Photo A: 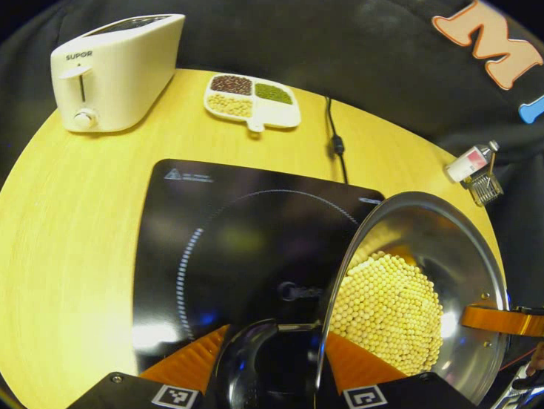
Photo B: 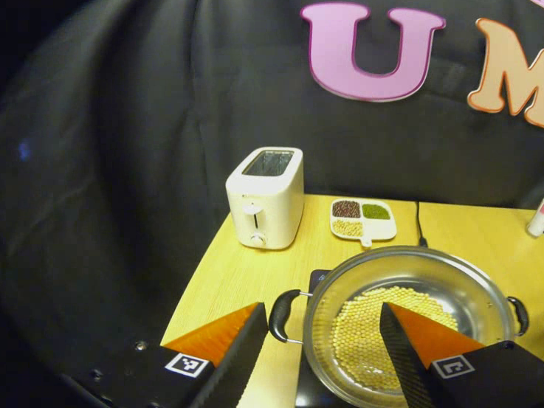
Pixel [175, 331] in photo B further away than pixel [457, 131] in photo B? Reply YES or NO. NO.
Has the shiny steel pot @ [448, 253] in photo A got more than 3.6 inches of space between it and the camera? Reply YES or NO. YES.
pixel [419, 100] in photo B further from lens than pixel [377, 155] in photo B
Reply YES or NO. NO.
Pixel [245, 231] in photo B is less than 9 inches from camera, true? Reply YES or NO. NO.
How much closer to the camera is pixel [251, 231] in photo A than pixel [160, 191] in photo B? 15.2 inches.
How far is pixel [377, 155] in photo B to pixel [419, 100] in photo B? Around 7.7 inches.
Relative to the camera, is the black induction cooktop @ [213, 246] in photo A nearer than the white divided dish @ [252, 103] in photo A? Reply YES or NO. YES.
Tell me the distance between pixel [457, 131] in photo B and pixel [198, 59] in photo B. Around 27.7 inches.
